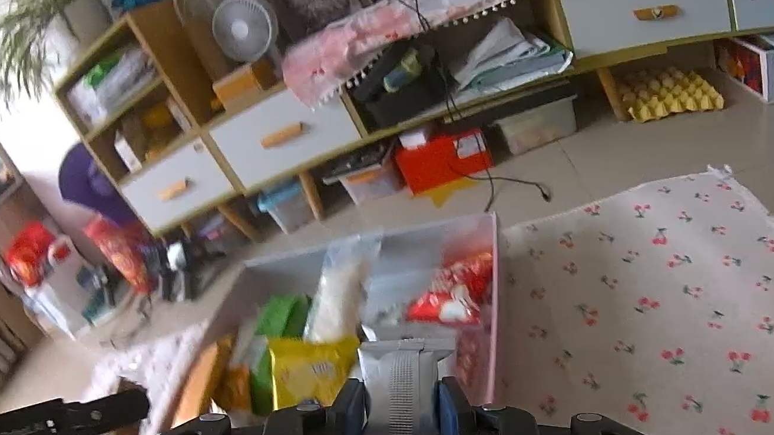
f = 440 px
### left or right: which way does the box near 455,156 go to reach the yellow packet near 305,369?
left

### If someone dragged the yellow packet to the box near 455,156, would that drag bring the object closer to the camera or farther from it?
farther

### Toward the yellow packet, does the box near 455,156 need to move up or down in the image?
down

